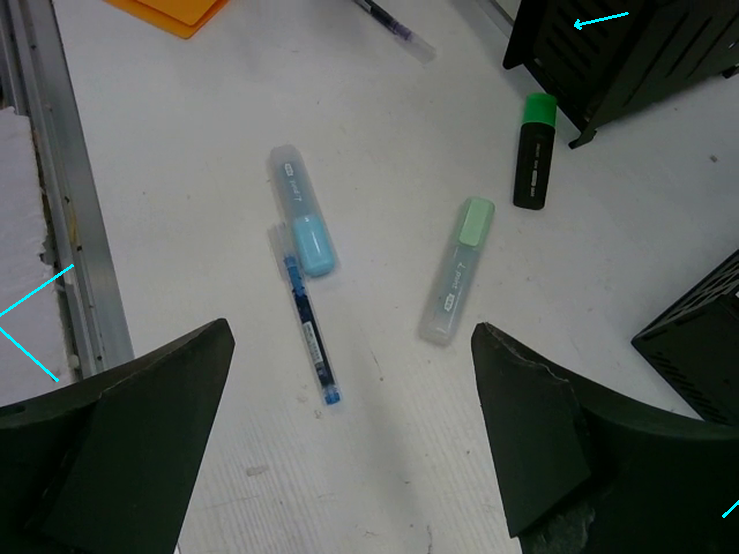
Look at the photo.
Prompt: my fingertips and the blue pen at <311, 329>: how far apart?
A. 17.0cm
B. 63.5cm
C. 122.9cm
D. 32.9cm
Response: A. 17.0cm

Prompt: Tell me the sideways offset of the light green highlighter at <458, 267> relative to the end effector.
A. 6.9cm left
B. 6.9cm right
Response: B. 6.9cm right

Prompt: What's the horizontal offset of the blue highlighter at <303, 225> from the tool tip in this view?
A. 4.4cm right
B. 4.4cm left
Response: B. 4.4cm left

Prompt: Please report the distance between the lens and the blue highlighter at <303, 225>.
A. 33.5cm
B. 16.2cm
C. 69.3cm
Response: A. 33.5cm

